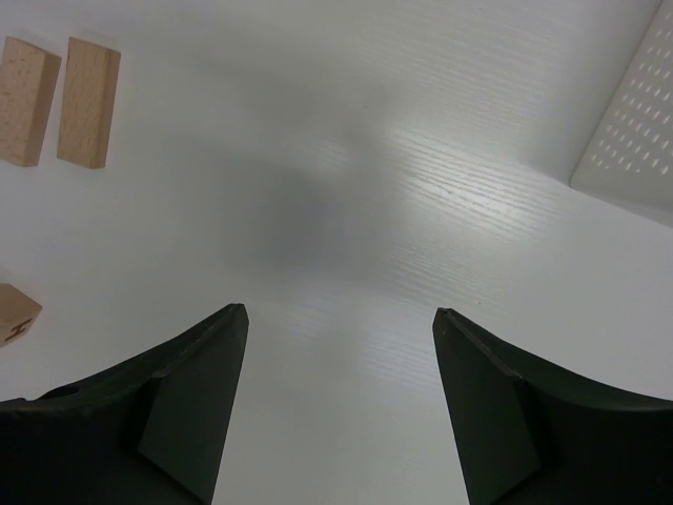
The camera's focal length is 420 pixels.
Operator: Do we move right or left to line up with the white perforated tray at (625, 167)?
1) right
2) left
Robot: 1) right
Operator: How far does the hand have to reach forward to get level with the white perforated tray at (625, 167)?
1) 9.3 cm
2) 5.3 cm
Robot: 1) 9.3 cm
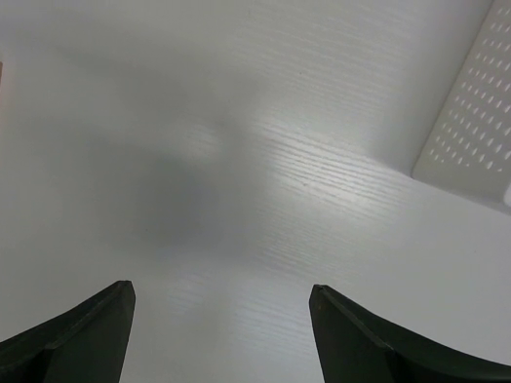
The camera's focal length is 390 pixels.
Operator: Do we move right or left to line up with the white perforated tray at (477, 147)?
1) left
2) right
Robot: 2) right
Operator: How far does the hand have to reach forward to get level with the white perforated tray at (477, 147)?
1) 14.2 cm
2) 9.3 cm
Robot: 2) 9.3 cm
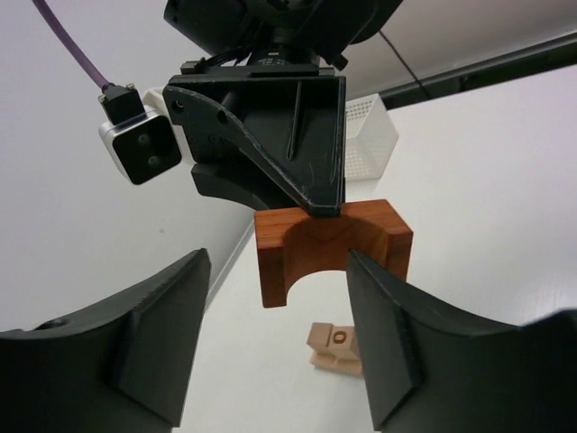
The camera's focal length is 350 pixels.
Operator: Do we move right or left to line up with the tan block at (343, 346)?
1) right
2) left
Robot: 1) right
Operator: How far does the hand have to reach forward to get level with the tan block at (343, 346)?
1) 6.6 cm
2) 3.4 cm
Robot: 1) 6.6 cm
